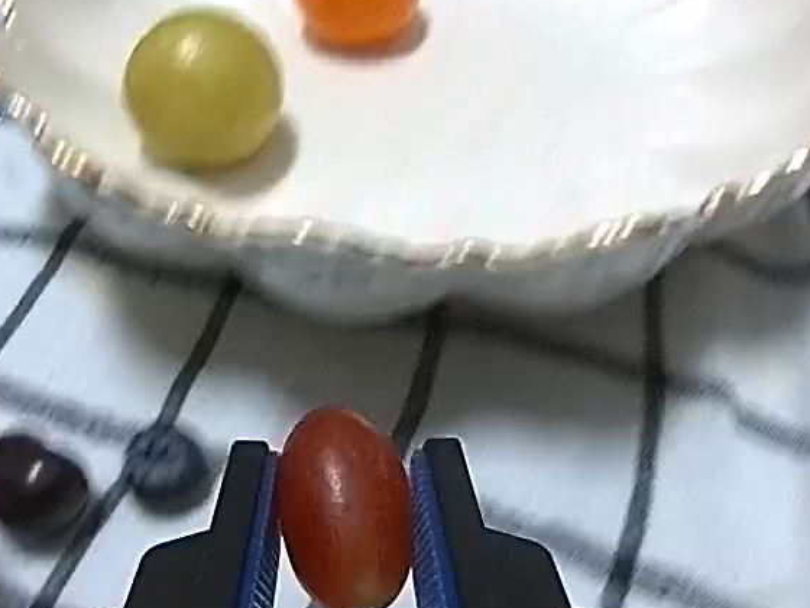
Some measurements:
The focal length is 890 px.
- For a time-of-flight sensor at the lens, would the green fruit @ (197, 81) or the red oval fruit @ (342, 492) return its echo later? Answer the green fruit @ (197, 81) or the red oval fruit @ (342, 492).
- The green fruit
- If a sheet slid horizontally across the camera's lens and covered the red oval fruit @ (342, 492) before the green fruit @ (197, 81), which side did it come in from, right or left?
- Right
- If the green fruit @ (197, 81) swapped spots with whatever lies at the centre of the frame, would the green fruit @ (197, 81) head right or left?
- Right
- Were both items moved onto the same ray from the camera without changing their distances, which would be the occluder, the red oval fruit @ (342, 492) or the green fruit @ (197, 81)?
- The red oval fruit
